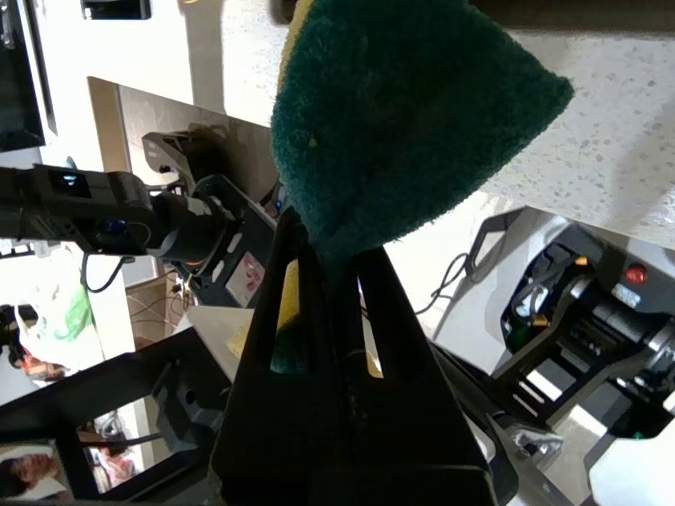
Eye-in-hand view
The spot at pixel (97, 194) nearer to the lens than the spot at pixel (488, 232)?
yes
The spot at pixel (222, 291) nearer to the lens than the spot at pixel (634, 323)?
yes
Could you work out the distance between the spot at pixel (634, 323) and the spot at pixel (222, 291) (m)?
0.729 m
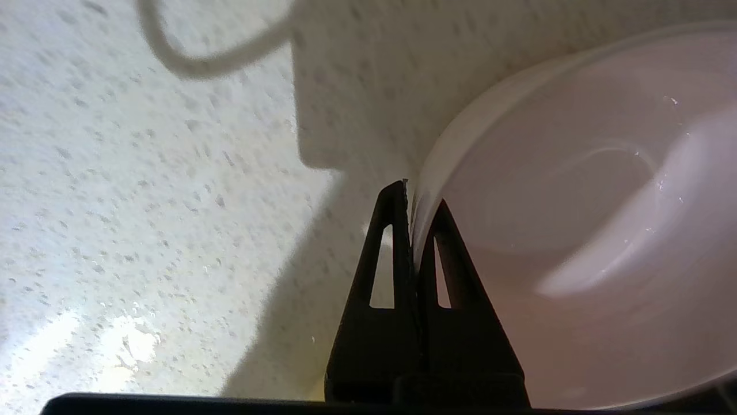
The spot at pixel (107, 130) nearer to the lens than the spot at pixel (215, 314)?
yes
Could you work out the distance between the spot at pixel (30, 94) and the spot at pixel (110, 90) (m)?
0.031 m
